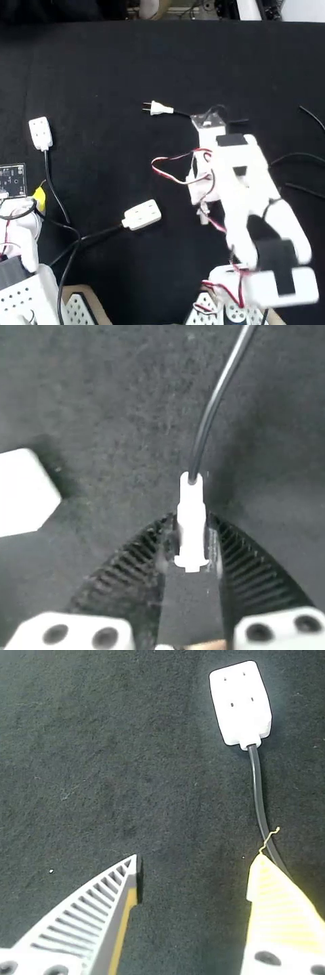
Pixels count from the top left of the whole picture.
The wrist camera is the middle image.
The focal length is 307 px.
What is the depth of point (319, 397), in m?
0.114
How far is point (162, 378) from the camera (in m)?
0.113
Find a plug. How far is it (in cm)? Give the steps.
Position in the image: (191, 501)
Opposite edges: (191, 485), (191, 572)
Span in pixels = 572 - 485 = 87 px
Actual span ≈ 3.5 cm
Distance = focal length · actual span / span in pixels = 307 · 3.5 / 87 = 12.4 cm
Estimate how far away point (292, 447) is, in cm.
12.5
